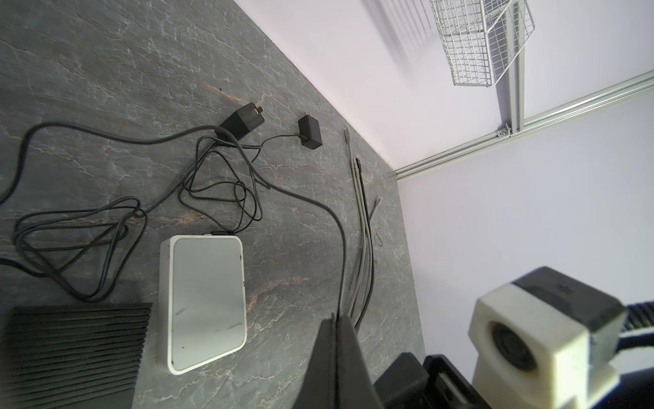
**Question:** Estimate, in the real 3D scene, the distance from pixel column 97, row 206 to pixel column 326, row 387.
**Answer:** approx 22.7 cm

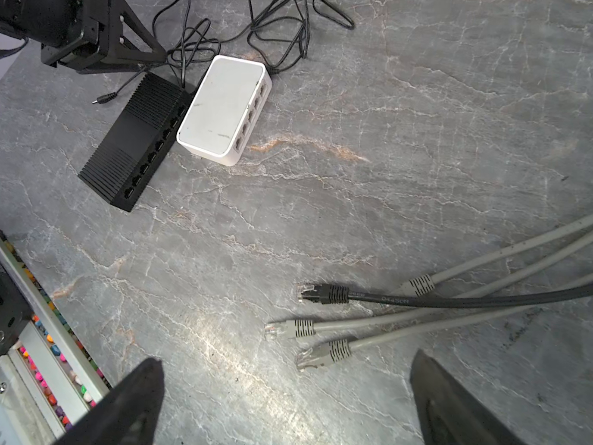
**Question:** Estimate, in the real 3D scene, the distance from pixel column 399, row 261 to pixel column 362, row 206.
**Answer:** approx 5.2 cm

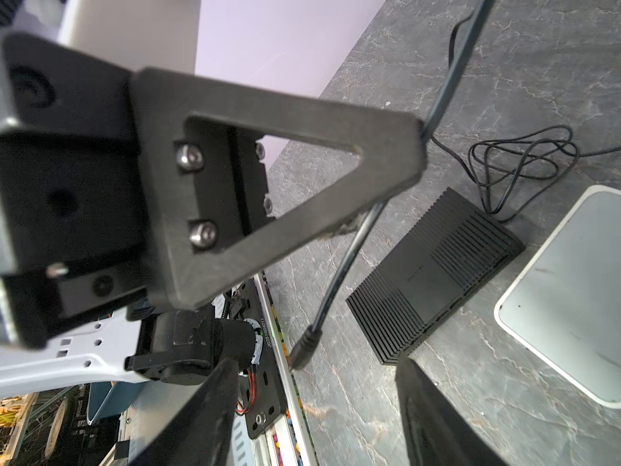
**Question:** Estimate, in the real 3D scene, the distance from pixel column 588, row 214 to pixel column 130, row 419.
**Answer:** approx 86.6 cm

